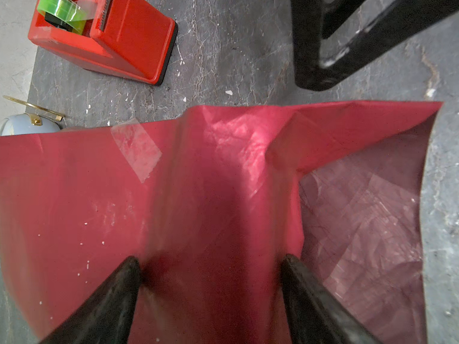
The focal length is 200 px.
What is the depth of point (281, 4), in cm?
15.2
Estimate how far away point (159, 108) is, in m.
0.202
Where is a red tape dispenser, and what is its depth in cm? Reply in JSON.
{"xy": [104, 32], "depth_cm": 15.2}
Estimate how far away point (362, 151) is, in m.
0.117
